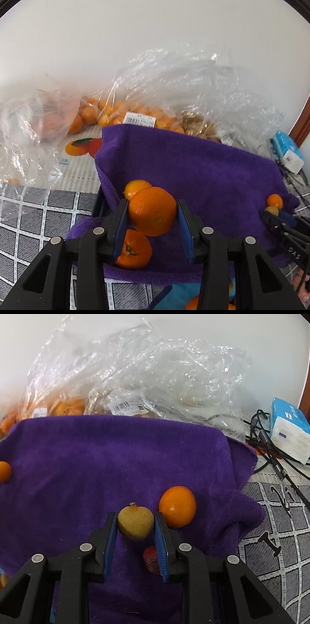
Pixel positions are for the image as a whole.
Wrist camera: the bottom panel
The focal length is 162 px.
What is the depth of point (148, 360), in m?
0.21
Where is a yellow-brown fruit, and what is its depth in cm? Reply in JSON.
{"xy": [135, 522], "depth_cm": 10.5}
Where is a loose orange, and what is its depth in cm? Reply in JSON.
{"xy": [177, 506], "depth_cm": 11.7}
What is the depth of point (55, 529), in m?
0.14
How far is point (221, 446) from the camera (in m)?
0.15
